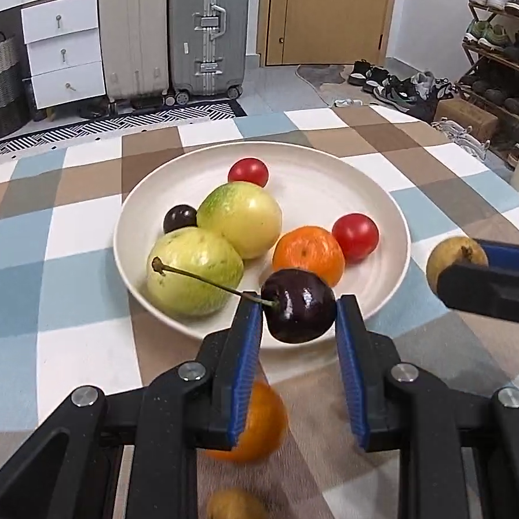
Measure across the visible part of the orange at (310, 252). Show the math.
Real size ≈ 4.0 cm
Edge pixels: (277, 242), (345, 263)
Size in the image = sqrt((345 - 277)^2 + (263 - 242)^2) = 71 px
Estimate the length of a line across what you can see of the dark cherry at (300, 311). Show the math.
Real size ≈ 2.5 cm
Edge pixels: (292, 269), (307, 341)
Size in the image = sqrt((307 - 292)^2 + (341 - 269)^2) = 74 px
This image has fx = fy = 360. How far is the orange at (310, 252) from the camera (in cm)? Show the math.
Distance = focal length * real size / size in the image = 360 * 4.0 / 71 = 20.3 cm
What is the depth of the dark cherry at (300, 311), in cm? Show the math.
Distance = focal length * real size / size in the image = 360 * 2.5 / 74 = 12.2 cm
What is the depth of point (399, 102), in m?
1.661
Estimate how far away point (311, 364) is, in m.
0.180
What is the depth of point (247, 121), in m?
0.401
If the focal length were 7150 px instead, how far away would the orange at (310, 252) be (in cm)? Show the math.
Distance = focal length * real size / size in the image = 7150 * 4.0 / 71 = 402.8 cm
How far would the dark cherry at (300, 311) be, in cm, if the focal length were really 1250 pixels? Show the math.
Distance = focal length * real size / size in the image = 1250 * 2.5 / 74 = 42.2 cm
